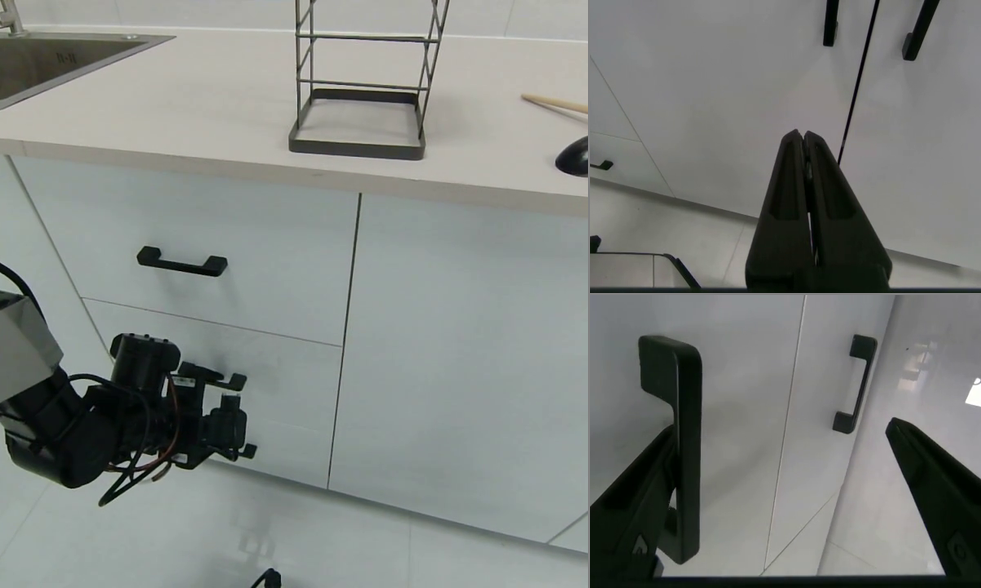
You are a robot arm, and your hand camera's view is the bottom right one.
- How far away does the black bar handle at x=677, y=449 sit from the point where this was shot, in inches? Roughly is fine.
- About 4 in.
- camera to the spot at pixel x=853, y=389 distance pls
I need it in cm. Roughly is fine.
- 33 cm or so.
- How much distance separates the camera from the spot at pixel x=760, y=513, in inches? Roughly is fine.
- 9 in.
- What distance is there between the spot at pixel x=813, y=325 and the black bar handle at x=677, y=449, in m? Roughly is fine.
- About 0.15 m apart.
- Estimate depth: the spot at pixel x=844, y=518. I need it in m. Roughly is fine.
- Roughly 0.58 m.
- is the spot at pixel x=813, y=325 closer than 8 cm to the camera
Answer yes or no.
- no
